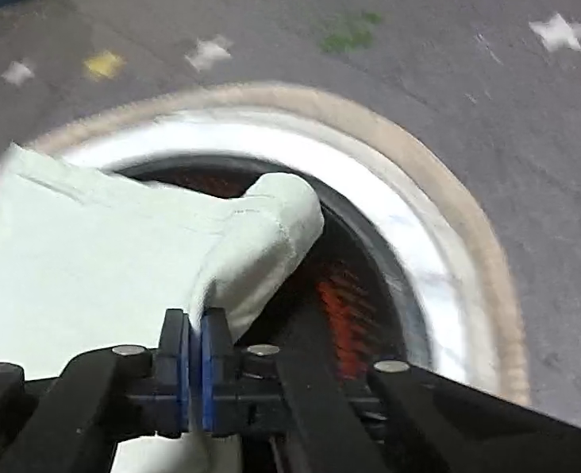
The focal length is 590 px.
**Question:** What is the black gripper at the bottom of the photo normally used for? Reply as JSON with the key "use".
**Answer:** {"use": "gripping and holding objects"}

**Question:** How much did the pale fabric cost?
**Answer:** The photo can't show that.

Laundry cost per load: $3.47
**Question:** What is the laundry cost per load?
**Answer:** $3.47

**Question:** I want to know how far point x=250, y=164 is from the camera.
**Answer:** Approx. 24.8 cm

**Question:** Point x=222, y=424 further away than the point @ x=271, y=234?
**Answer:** No

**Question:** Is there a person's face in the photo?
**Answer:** No, there isn't.

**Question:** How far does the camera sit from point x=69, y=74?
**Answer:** Approx. 33.8 cm

